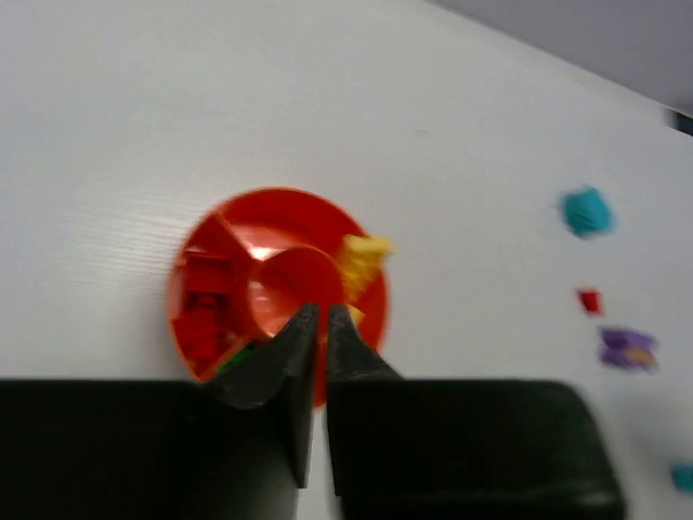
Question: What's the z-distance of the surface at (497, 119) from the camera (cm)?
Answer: ~49.7 cm

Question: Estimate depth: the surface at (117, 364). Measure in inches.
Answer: ~12.2 in

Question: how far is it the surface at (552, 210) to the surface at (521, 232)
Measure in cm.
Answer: ~6.3 cm

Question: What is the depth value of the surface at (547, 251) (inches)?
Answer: ~19.8 in

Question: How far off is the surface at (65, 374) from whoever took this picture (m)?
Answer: ~0.296 m

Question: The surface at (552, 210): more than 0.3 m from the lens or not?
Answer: yes

